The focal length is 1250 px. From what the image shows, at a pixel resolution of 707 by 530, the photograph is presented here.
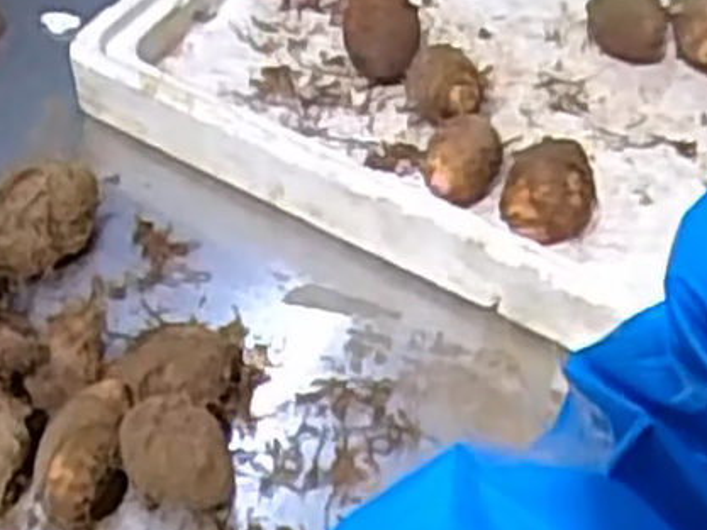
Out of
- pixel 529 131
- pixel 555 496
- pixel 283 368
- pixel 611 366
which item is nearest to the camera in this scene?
pixel 555 496

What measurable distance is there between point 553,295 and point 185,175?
208 mm

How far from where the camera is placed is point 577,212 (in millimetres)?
604

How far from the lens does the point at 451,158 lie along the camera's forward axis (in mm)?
609

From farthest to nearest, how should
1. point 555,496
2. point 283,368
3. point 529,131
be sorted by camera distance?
point 529,131 > point 283,368 > point 555,496

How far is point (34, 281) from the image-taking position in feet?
1.976

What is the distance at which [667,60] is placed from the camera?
0.705 meters

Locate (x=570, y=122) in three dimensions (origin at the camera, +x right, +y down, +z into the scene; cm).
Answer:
(11.8, -7.8, 67.7)

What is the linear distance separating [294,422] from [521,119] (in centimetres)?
21.9

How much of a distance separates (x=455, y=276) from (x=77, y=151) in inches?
8.54

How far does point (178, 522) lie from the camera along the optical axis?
1.729 ft

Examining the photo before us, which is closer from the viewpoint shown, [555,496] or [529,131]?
[555,496]

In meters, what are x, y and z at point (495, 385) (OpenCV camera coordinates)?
(0.067, 0.056, 0.592)

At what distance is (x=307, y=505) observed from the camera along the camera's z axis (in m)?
0.547

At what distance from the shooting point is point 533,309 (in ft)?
1.940

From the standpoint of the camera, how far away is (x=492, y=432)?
22.78 inches

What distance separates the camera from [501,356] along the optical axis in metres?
0.603

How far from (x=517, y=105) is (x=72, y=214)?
0.248 m

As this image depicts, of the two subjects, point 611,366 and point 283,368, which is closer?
point 611,366

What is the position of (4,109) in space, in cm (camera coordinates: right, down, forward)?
(-19.2, -8.6, 68.3)

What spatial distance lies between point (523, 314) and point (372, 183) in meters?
0.096

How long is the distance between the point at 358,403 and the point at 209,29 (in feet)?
0.800

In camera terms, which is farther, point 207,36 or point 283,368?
point 207,36
